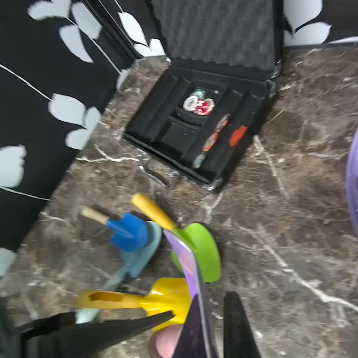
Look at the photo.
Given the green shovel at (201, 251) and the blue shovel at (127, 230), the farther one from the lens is the blue shovel.
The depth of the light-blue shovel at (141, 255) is 0.37 m.
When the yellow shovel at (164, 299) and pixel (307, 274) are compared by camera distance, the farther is the yellow shovel at (164, 299).
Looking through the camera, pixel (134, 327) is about 0.17 m away.
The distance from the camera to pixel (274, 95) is 0.34 m.
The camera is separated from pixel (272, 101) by 0.35 m.
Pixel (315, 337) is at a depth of 0.21 m.
